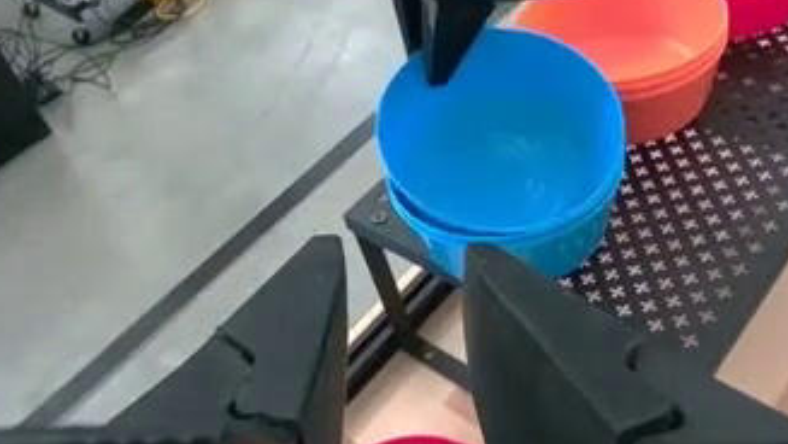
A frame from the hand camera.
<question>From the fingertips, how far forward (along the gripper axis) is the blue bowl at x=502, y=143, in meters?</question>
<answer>Still 0.313 m.</answer>
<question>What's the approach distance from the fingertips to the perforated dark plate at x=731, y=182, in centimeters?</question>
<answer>That'd be 27.7 cm.</answer>
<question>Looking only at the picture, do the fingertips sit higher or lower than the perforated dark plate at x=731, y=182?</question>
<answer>The fingertips are lower in the picture.</answer>
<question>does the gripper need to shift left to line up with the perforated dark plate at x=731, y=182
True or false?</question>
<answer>false</answer>
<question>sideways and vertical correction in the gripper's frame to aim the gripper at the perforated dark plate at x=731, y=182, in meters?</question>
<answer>Shift 0.193 m right and 0.105 m down.</answer>
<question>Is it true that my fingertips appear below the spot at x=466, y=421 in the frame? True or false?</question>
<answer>False.</answer>
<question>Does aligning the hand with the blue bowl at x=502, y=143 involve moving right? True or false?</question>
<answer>true</answer>
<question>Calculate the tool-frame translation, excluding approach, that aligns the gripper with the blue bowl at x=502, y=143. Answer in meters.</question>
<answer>The gripper should go 0.080 m right and 0.097 m down.</answer>
